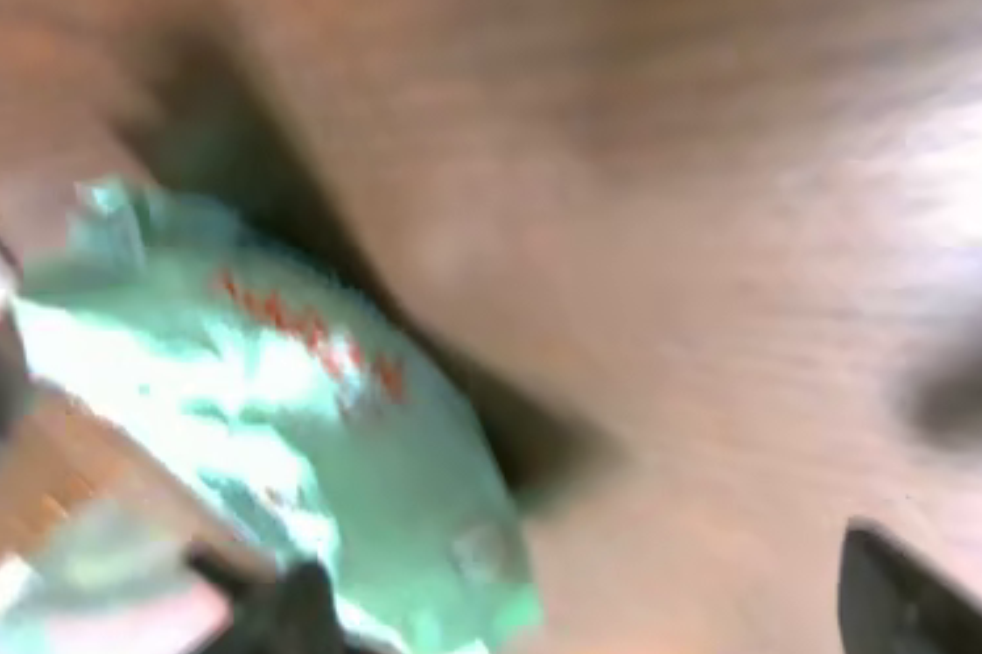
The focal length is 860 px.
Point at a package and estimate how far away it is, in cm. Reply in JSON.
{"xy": [240, 363], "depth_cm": 13.9}
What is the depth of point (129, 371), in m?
0.138
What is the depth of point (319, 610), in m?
0.084
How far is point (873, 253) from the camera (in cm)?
8.2
